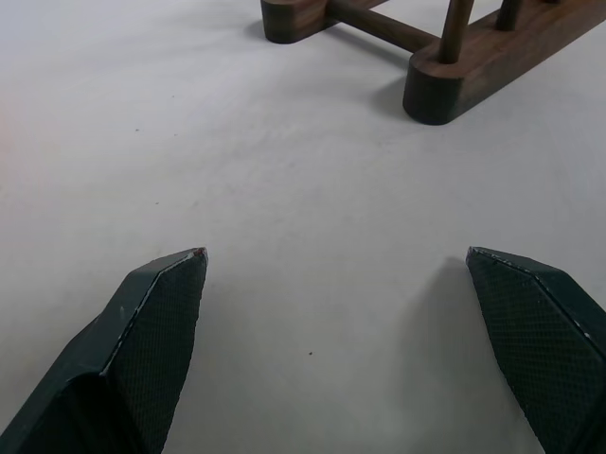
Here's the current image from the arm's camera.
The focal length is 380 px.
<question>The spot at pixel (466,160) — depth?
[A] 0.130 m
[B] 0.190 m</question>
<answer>A</answer>
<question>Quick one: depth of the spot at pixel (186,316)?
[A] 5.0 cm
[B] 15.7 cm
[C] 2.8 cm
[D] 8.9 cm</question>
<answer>D</answer>
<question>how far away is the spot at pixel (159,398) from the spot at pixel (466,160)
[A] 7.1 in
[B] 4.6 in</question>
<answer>B</answer>
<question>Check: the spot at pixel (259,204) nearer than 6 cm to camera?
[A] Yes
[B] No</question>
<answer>B</answer>
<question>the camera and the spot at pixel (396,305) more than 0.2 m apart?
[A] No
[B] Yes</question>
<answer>A</answer>
